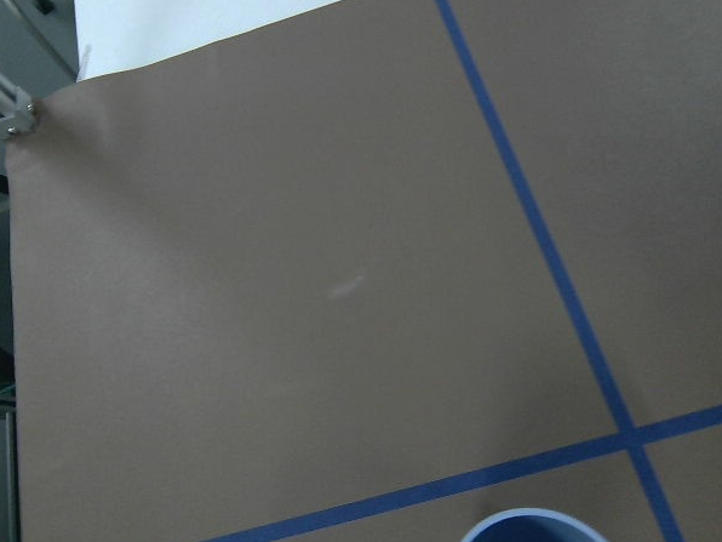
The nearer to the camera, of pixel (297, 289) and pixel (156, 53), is pixel (297, 289).
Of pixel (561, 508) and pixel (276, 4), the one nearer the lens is pixel (561, 508).
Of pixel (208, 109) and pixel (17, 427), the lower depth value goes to pixel (17, 427).
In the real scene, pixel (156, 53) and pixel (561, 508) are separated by 480 millimetres, point to point.
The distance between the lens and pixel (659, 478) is 329 millimetres.
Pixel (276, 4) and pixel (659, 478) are 466 millimetres apart.
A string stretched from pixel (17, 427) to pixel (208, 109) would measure 284 millimetres.
